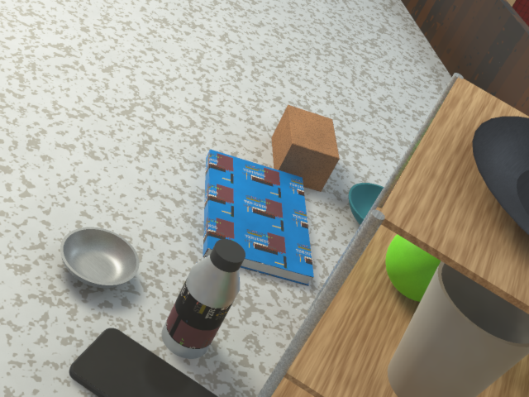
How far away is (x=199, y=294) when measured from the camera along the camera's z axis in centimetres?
78.3

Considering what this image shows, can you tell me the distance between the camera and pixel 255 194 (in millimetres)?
1054

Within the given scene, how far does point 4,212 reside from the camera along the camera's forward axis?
88.4 cm

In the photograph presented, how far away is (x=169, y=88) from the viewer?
3.904 feet

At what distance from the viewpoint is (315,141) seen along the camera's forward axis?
1116 mm

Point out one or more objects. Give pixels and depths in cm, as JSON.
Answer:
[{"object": "box", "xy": [305, 146], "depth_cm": 109.7}, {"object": "book", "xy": [258, 216], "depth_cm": 102.3}]

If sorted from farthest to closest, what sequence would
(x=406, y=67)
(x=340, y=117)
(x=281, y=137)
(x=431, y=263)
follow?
(x=406, y=67)
(x=340, y=117)
(x=281, y=137)
(x=431, y=263)

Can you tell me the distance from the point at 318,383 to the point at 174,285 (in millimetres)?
297

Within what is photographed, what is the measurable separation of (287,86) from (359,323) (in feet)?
2.237

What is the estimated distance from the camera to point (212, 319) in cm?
80.0

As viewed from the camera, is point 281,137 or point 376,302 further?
point 281,137

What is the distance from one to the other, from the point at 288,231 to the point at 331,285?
44.5 centimetres

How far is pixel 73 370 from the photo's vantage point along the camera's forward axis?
0.758 meters

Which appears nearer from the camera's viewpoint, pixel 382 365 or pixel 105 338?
pixel 382 365

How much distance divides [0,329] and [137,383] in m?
0.133

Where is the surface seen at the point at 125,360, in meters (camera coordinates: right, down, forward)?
(-0.128, 0.149, 0.789)

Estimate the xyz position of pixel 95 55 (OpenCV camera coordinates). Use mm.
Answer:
(-234, -198, 1182)

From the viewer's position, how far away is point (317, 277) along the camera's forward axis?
1.004 meters
